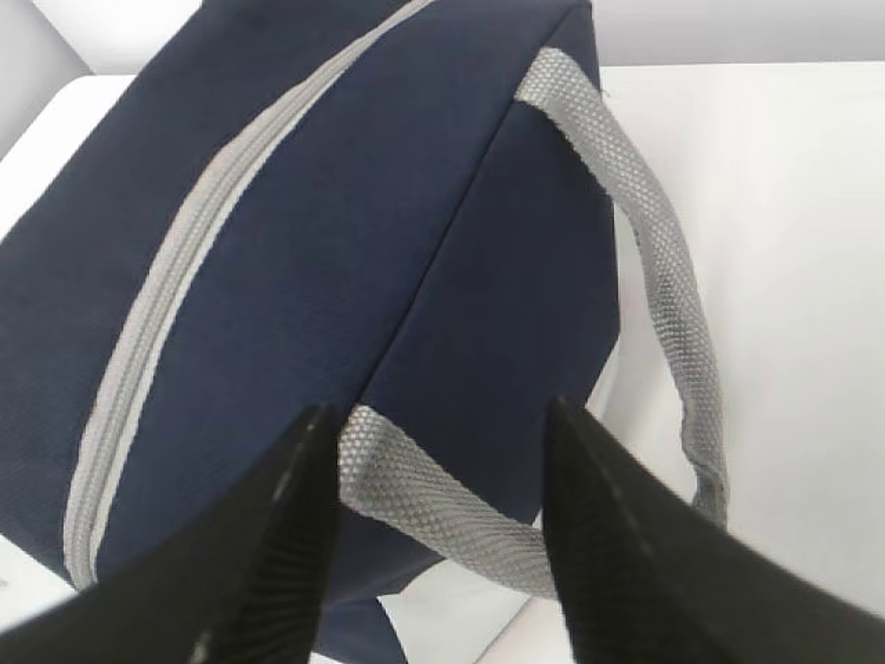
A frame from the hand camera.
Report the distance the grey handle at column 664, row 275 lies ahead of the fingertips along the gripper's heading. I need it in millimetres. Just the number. 96
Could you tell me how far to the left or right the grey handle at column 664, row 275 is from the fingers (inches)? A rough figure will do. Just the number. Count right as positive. 3
